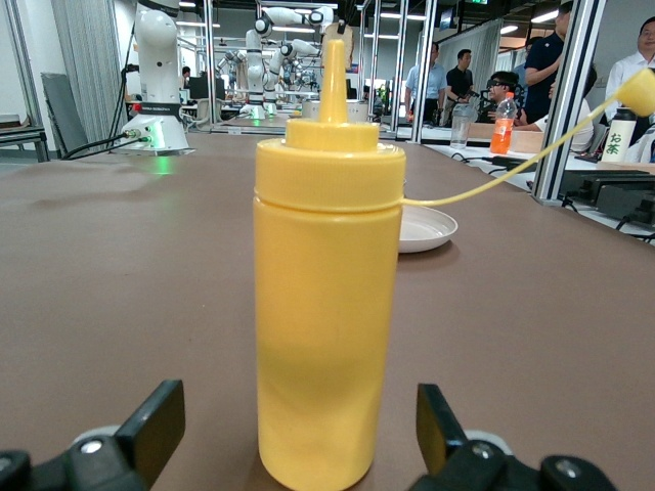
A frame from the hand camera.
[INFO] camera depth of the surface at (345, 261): 14.7 cm
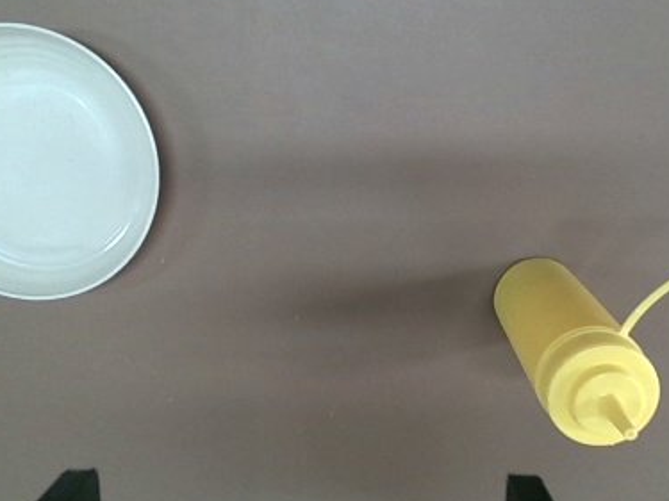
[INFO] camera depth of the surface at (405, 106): 49.5 cm
